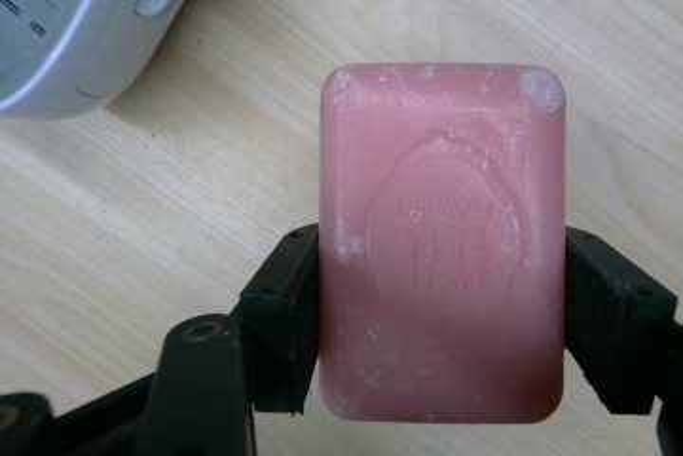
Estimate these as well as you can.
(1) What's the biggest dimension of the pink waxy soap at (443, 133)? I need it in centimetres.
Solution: 7.2 centimetres
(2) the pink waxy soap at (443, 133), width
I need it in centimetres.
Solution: 5.0 centimetres
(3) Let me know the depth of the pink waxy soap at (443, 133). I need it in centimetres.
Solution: 8.1 centimetres
